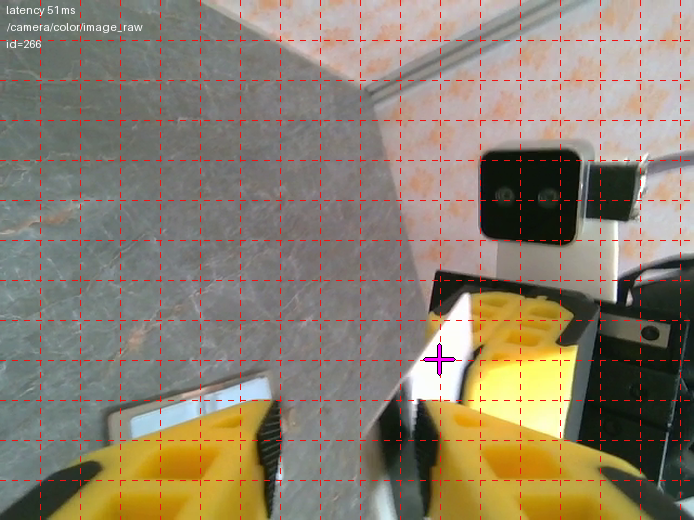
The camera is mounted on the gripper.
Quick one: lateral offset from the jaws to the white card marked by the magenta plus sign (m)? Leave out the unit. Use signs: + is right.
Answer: +0.024
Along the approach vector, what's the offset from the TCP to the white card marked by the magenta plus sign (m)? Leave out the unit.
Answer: 0.020
